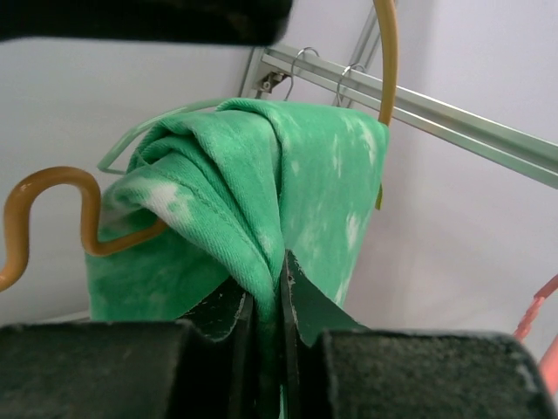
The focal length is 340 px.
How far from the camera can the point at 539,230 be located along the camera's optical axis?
0.513m

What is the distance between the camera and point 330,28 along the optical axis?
24.68 inches

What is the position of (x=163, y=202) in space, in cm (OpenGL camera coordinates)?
(-3.2, 0.3, -9.5)

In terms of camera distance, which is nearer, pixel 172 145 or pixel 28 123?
pixel 172 145

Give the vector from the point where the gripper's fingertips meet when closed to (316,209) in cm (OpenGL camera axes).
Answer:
(2.1, 2.1, -0.9)

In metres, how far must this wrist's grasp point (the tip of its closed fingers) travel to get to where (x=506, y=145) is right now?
0.246

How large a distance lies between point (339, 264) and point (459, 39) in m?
0.581

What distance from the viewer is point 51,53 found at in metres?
0.375

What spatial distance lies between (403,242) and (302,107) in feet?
1.858

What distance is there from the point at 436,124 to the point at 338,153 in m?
0.194

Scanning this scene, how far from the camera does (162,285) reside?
4.92 inches

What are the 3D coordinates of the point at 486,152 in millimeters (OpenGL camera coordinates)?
(177, 51, -289)

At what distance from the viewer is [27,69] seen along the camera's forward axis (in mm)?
370

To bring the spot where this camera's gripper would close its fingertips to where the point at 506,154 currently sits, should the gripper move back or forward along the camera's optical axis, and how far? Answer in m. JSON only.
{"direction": "forward", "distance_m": 0.129}

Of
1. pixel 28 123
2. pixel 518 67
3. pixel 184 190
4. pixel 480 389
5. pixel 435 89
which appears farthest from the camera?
pixel 435 89

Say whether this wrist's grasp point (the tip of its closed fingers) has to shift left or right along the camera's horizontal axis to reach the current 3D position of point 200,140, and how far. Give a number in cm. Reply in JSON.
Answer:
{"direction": "left", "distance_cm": 2.0}

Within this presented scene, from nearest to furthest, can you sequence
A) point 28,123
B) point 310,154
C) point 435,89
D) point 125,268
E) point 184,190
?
1. point 184,190
2. point 125,268
3. point 310,154
4. point 28,123
5. point 435,89

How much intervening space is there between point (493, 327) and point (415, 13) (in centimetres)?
57.3

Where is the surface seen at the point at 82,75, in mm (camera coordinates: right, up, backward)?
(-235, 164, -404)

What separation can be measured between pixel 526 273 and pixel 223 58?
0.570 metres

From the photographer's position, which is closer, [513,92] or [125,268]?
[125,268]

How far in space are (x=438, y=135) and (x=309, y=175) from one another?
0.226m

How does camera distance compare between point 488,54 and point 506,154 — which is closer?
point 506,154

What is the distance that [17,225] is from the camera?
8.7 cm

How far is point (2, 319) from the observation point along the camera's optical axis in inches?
19.98

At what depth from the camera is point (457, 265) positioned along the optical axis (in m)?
0.597

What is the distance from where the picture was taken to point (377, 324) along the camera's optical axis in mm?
712
